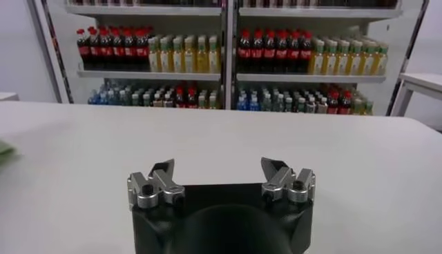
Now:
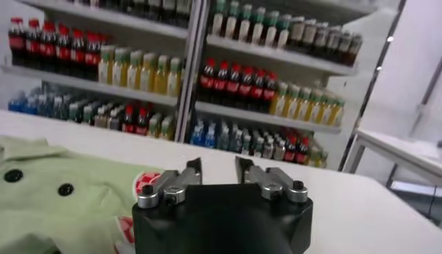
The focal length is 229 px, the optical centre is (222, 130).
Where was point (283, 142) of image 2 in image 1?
[325, 99]
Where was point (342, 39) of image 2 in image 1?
out of view
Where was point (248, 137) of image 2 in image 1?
[290, 99]
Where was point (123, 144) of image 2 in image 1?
[201, 116]
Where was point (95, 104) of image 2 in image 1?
[150, 91]
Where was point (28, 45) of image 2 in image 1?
[93, 50]
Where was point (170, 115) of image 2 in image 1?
[215, 90]
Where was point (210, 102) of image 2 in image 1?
[250, 71]
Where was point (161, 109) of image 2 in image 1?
[206, 86]
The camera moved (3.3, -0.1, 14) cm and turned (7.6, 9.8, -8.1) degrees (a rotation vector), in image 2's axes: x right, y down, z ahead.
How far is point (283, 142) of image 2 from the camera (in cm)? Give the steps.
Match in image 1: (325, 99)
Lens distortion: small
Without the rotation = (325, 99) rotated by (-7.6, -9.8, 8.1) degrees = (282, 142)
Parallax in x = 282 - 283 = -1 px, too small to triangulate
Estimated depth: about 139.6 cm
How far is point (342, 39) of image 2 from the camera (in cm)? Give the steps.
Match in image 1: out of view, so can't triangulate
Estimated depth: about 127.6 cm
